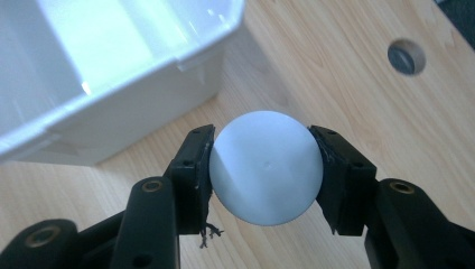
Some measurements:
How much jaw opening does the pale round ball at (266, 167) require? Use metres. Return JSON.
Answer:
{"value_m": 0.039}
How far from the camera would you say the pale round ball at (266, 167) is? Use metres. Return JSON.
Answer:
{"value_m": 0.083}
